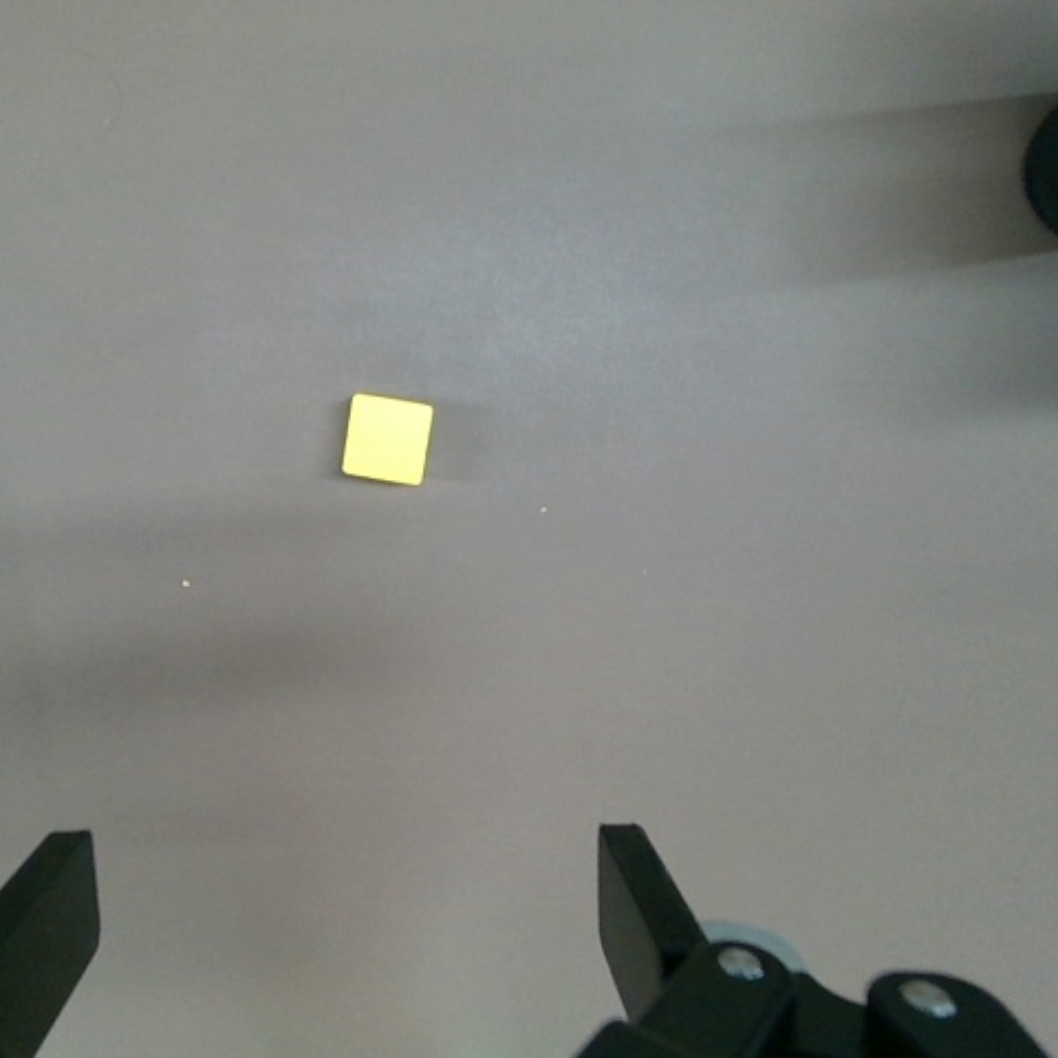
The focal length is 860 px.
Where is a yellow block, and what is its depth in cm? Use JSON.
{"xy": [386, 439], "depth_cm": 52.3}
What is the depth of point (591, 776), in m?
0.602
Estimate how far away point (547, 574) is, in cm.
57.9
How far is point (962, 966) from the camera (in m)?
0.629
